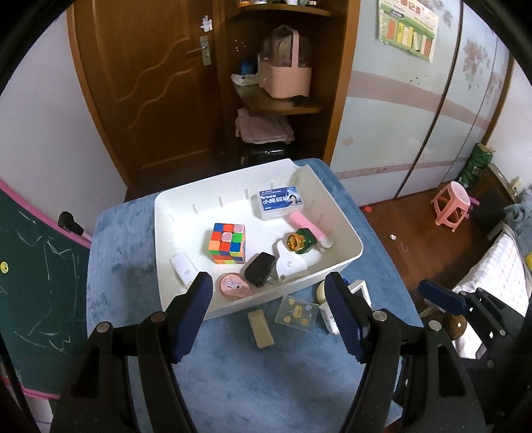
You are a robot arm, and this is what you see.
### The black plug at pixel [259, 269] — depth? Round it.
Approximately 0.34 meters.

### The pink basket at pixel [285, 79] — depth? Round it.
Approximately 0.66 meters.

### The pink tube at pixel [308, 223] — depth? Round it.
Approximately 0.39 meters.

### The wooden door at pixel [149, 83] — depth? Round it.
Approximately 0.83 meters.

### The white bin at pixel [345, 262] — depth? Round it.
Approximately 0.28 meters.

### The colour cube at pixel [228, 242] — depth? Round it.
Approximately 0.33 meters.

